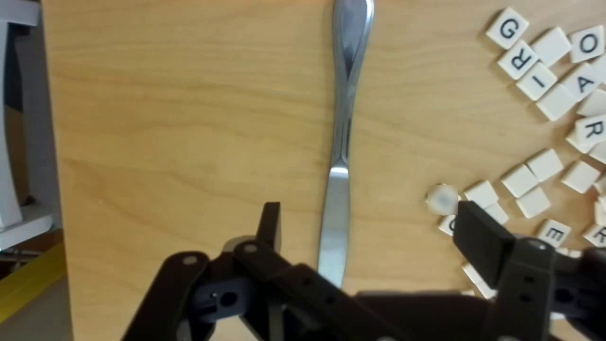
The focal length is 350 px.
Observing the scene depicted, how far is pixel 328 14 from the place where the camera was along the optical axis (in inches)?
8.79

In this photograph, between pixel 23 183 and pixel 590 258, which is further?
pixel 23 183

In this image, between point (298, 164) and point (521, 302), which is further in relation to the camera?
point (298, 164)

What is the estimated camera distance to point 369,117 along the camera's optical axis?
24.3cm

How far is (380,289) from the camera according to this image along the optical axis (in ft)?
0.938

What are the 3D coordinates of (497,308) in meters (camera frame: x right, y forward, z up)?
(0.044, 0.080, -0.031)

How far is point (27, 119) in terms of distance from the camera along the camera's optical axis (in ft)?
1.804

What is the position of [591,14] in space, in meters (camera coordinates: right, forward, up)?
(0.179, 0.217, 0.099)

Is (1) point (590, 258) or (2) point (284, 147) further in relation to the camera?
(2) point (284, 147)

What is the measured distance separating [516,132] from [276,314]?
0.223 meters

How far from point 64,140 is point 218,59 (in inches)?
5.28

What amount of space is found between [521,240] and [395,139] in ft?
0.441

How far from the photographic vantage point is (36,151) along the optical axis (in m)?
0.566

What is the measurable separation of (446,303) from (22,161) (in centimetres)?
70.1

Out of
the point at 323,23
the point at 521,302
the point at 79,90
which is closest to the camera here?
the point at 521,302

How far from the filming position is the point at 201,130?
0.825 feet

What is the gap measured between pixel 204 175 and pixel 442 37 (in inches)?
7.52

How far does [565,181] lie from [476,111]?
83mm

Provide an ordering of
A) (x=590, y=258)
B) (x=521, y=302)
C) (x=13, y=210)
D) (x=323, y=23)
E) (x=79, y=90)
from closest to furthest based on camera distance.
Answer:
(x=521, y=302) < (x=590, y=258) < (x=323, y=23) < (x=79, y=90) < (x=13, y=210)

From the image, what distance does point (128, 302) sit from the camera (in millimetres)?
303

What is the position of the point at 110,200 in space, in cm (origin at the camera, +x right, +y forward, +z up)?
(-15.3, 27.3, -2.2)

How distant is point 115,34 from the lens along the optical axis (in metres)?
0.233

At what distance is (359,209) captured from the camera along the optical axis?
0.869 feet
